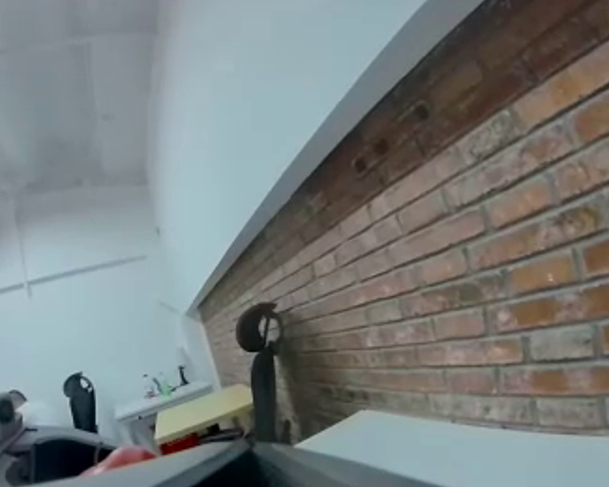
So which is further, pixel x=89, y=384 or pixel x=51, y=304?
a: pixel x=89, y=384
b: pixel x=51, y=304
b
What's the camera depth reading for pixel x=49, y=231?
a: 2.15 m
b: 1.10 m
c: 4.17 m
a
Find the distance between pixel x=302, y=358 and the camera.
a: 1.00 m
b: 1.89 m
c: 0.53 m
a
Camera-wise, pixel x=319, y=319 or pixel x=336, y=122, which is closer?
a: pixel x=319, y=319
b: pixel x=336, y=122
b
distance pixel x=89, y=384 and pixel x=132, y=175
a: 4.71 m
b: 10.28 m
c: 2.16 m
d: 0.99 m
c
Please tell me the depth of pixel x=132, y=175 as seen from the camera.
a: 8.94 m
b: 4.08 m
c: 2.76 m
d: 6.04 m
c
